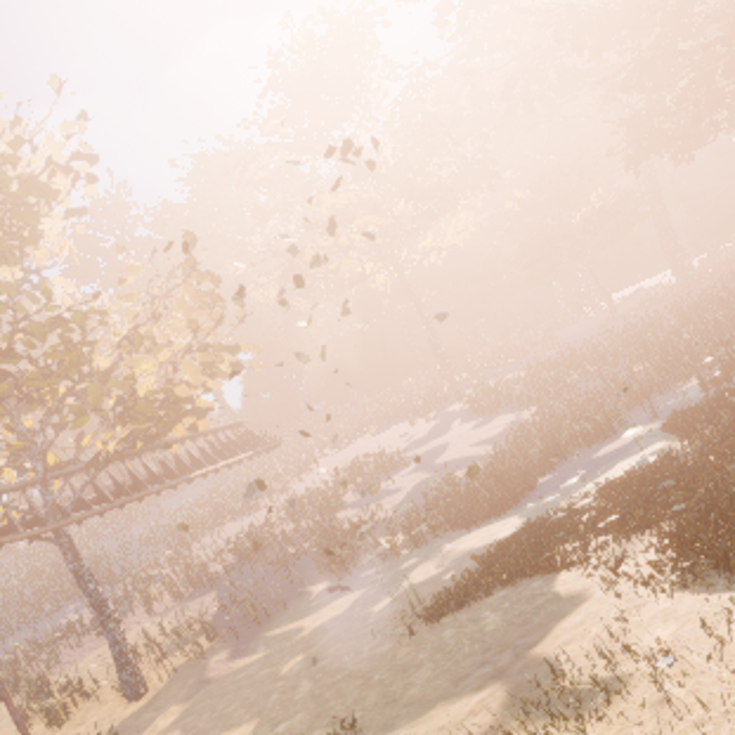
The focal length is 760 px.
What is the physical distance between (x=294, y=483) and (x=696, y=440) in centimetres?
3234

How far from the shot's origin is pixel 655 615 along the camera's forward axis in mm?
10807

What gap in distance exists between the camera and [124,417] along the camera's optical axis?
78.7ft

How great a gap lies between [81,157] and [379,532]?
59.6 ft

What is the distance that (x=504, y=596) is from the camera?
15.4 m

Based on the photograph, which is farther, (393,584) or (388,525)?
(388,525)

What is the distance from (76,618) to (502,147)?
46.5 m

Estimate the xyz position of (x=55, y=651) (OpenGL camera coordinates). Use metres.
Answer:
(-13.78, -12.56, -31.54)

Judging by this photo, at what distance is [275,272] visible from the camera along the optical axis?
54.1 metres

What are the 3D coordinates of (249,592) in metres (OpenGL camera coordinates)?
(-4.73, -9.00, -29.00)

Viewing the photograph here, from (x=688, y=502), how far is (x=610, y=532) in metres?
1.53

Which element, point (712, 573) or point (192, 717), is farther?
point (192, 717)

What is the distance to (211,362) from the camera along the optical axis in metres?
26.6

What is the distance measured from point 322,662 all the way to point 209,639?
341 inches

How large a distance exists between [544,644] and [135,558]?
40602 millimetres

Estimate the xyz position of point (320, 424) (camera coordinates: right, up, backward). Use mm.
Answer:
(-4869, -6033, -75305)

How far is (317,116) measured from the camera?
5314cm

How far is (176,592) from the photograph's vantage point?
32697mm

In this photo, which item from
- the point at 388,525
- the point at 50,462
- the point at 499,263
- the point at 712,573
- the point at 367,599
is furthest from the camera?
the point at 499,263

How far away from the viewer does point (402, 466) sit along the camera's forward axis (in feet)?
129

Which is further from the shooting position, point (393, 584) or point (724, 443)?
point (393, 584)

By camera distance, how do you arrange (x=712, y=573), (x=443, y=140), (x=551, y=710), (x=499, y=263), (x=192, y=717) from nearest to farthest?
(x=551, y=710) → (x=712, y=573) → (x=192, y=717) → (x=443, y=140) → (x=499, y=263)

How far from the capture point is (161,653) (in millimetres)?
26576
